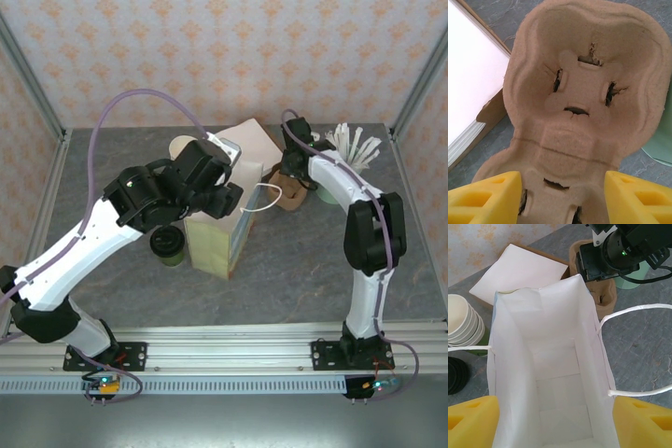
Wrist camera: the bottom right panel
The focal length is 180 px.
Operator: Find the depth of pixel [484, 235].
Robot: approx. 518mm
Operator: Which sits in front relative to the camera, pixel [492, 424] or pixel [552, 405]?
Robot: pixel [492, 424]
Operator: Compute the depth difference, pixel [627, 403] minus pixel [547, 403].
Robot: approx. -339mm
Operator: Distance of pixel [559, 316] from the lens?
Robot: approx. 293mm
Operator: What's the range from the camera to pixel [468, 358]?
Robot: approx. 475mm
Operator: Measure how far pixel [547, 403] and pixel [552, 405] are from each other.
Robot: approx. 12mm
